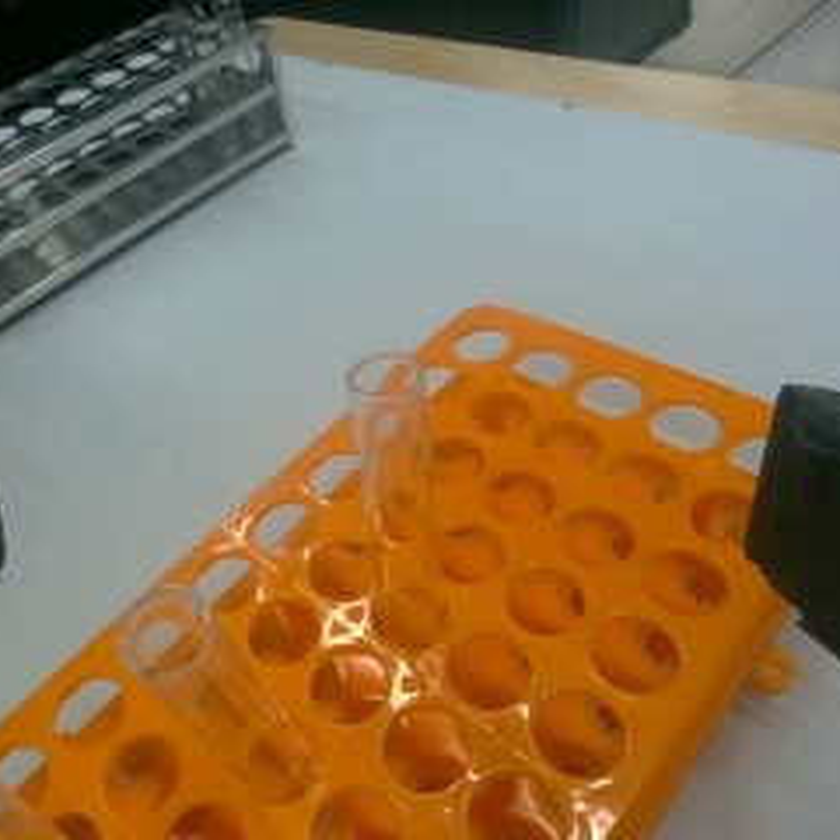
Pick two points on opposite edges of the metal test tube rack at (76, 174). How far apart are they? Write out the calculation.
Physical size ≈ 10.9 cm
Edge pixels: (19, 85), (121, 244)
Size in pixels = sqrt((121 - 19)^2 + (244 - 85)^2) = 189 px
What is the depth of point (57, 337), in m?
0.38
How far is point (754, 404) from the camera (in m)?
0.20
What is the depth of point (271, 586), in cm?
19.6
